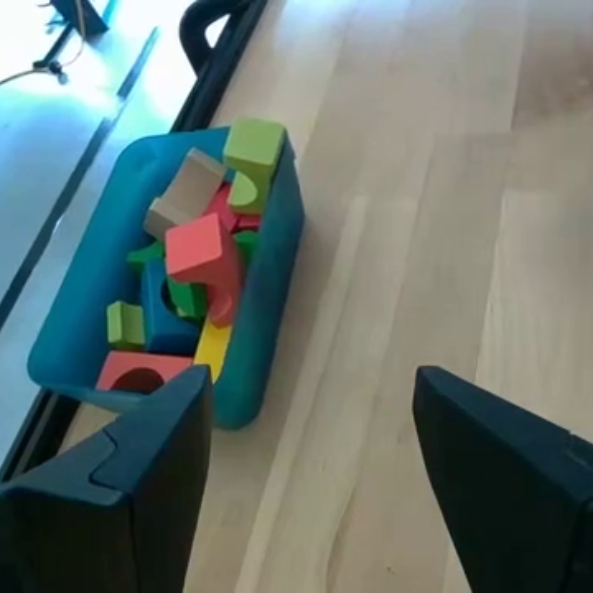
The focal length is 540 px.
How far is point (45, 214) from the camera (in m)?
2.002
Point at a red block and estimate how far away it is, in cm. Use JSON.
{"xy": [201, 246], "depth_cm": 26.3}
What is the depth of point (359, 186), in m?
0.368
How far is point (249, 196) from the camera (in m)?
0.325
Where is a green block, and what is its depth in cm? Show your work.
Pixel: (124, 313)
Edge pixels: (125, 303), (125, 350)
Size in pixels = 350 - 303 = 47 px
True size ≈ 3.0 cm
Distance = focal length × true size / size in pixels = 540 × 3.0 / 47 = 34.5 cm
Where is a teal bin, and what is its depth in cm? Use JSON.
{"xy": [70, 351], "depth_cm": 32.2}
